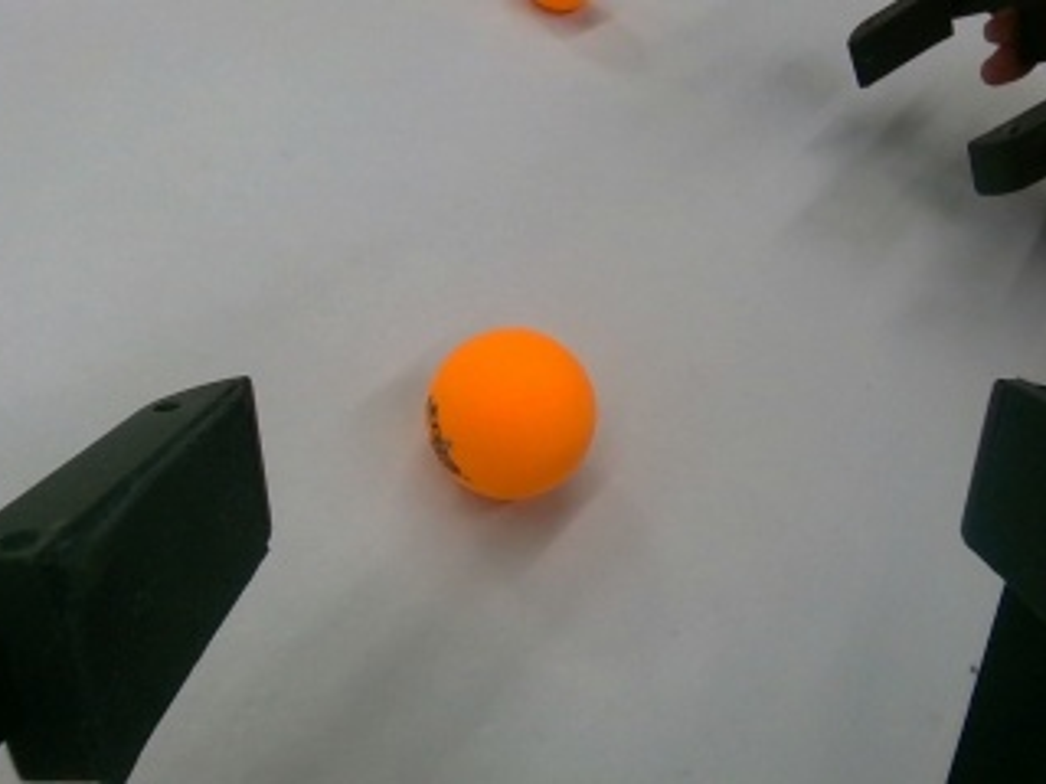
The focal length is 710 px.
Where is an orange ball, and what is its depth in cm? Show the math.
Location: (511, 400)
Edge pixels: (513, 328), (513, 498)
Apparent span = 498 - 328 = 170 px
Physical span ~ 3.9 cm
Distance from the camera = focal length * physical span / apparent span = 710 * 3.9 / 170 = 16.3 cm
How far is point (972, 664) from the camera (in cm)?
18.2
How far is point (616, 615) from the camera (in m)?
0.169
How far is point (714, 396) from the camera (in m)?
0.213
